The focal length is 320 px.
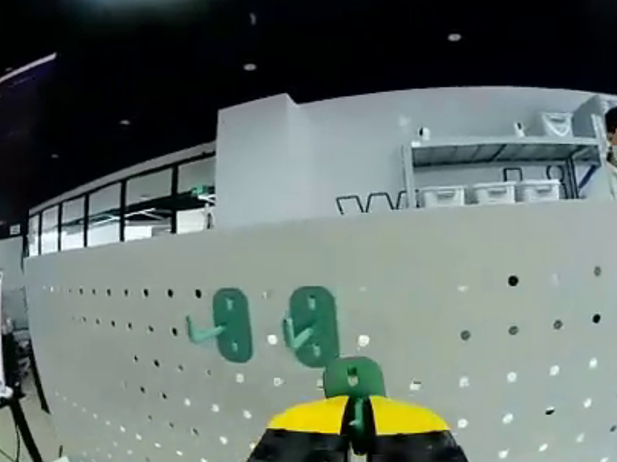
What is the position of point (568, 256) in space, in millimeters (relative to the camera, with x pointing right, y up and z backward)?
(130, -12, -124)

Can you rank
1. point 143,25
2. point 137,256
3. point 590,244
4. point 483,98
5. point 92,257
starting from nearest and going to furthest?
point 590,244 < point 137,256 < point 92,257 < point 143,25 < point 483,98

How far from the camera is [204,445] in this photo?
7.49 inches

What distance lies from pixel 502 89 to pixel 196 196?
3.470 m

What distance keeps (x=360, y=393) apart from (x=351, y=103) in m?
2.906

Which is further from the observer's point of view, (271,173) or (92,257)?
(271,173)

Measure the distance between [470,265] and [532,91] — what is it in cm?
309.9

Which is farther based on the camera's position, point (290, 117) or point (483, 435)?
point (290, 117)

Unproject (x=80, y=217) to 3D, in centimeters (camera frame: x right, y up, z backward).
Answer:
(-387.6, 26.3, -446.3)

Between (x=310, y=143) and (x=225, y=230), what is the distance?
2732mm

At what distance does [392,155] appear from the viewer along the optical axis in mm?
2572

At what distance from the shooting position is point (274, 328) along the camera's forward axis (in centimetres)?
17.4

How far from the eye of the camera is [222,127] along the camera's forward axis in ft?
9.766

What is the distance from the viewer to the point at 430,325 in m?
0.147

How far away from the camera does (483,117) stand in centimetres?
235.2

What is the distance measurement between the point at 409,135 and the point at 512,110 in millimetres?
1146

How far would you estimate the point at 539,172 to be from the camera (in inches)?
86.77

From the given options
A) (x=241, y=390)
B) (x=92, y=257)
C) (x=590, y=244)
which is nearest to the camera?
(x=590, y=244)

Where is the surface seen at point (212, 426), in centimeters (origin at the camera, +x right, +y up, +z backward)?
(-7.2, -13.2, -18.8)

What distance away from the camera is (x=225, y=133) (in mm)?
2956

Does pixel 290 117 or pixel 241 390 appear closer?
pixel 241 390

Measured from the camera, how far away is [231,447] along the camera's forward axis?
0.597 feet

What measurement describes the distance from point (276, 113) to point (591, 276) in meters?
2.994
